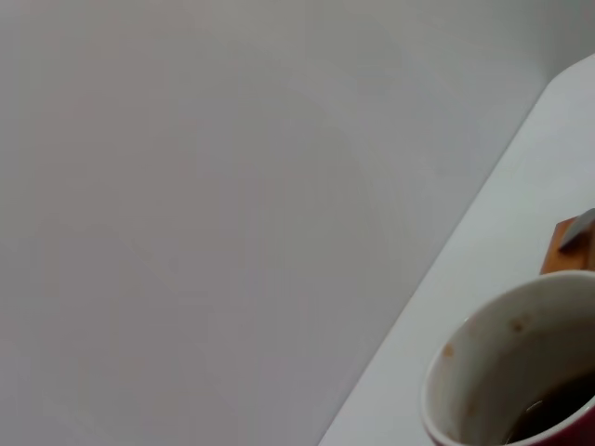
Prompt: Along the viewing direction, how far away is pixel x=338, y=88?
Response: 457mm

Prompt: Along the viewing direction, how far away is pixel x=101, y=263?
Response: 342mm

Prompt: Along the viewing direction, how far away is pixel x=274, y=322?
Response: 401mm

